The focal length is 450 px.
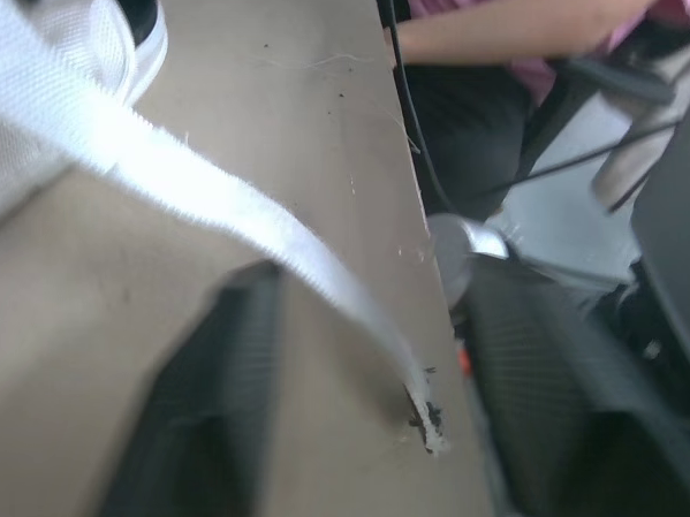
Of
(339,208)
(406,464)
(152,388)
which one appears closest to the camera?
(152,388)

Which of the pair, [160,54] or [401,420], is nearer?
[401,420]

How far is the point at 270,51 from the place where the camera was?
8.51 inches

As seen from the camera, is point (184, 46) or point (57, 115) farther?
point (184, 46)

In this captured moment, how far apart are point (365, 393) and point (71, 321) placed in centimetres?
8.1

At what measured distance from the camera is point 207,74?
0.192 meters

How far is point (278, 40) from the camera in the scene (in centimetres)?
22.3

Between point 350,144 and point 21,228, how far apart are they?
12.6 centimetres

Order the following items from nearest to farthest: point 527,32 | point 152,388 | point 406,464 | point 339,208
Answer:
point 152,388 → point 406,464 → point 339,208 → point 527,32

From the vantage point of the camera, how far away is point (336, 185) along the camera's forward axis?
18.3 centimetres

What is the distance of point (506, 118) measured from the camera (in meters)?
0.754

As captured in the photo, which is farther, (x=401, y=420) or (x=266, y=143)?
(x=266, y=143)

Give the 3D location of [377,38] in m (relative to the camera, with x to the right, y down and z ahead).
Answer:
(0.018, -0.125, 0.257)

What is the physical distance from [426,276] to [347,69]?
12.2 cm

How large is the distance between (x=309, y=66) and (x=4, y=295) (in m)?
0.163

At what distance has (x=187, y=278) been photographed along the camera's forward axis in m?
0.136

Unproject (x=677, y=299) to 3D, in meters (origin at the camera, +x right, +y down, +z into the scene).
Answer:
(0.154, 0.019, 0.212)

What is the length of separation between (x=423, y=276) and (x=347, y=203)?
0.134 ft

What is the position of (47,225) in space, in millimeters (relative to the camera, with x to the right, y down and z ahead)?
(-86, -10, 130)

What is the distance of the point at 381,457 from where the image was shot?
4.70 inches

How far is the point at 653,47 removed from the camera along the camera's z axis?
81.3cm

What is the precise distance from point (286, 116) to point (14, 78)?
13.4 cm

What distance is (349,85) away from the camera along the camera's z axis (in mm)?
223
